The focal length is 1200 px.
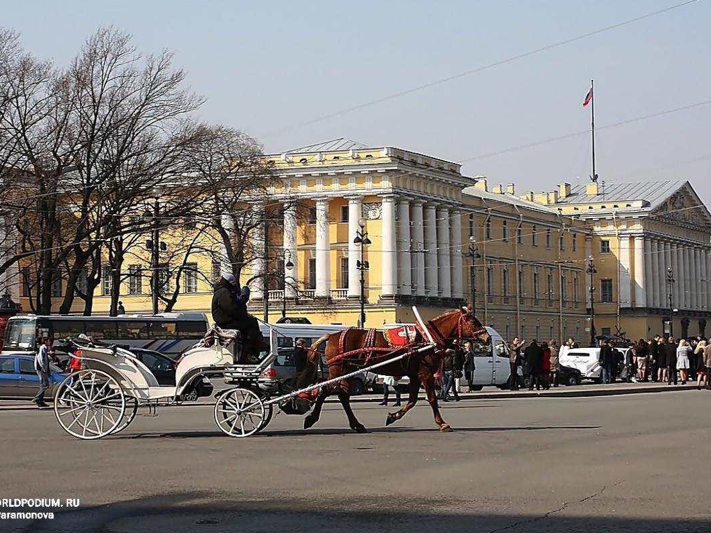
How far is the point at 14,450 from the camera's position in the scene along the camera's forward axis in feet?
55.9

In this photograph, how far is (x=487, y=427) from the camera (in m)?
22.0

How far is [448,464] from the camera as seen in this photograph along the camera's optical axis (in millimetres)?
15101

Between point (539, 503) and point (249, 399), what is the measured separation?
8.05 meters

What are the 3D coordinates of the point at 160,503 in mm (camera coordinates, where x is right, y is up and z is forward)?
(-1870, -2280, 11600)

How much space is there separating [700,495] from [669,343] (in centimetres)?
3899

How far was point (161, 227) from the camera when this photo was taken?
52.1 metres

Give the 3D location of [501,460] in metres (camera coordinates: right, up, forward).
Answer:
(1.91, -2.54, 15.75)

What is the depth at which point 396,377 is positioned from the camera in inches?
837

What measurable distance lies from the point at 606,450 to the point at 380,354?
4801 mm

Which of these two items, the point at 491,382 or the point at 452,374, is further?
the point at 491,382

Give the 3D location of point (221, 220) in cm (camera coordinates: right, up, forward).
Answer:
(-706, 243, 6380)

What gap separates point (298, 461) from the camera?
50.7ft

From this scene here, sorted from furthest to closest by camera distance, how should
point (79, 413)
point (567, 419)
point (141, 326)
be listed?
point (141, 326) > point (567, 419) > point (79, 413)

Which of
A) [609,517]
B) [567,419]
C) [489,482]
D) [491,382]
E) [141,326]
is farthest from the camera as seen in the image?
[141,326]

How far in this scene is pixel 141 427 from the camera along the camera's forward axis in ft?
72.7

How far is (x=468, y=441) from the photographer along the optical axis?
61.4 ft

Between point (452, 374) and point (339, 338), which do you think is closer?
point (339, 338)

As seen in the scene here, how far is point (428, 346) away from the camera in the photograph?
2053cm

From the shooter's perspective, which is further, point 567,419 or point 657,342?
point 657,342

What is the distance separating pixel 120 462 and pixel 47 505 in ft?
13.1

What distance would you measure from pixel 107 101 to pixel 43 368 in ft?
68.2

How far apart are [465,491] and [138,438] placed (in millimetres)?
8255
